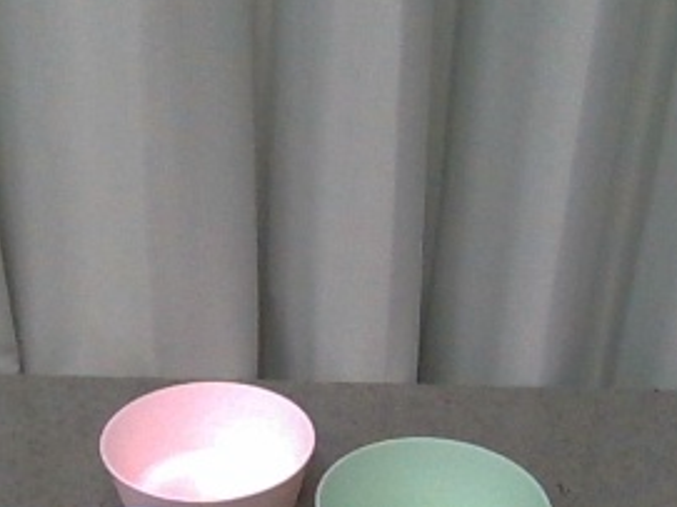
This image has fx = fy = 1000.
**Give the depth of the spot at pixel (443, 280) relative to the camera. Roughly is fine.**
0.72 meters.

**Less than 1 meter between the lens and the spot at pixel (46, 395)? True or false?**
True.

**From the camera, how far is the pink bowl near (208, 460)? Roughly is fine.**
0.59 meters.

